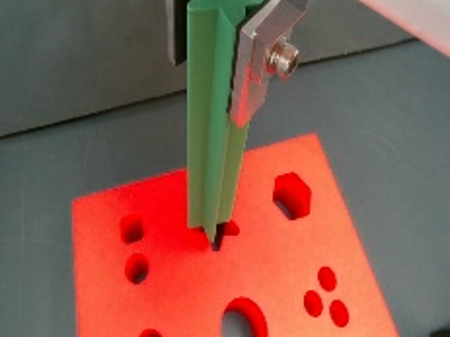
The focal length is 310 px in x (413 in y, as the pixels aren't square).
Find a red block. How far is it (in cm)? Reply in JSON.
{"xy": [297, 267], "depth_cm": 24.3}
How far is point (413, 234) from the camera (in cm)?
31.1
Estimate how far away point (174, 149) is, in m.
0.337
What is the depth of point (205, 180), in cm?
19.4
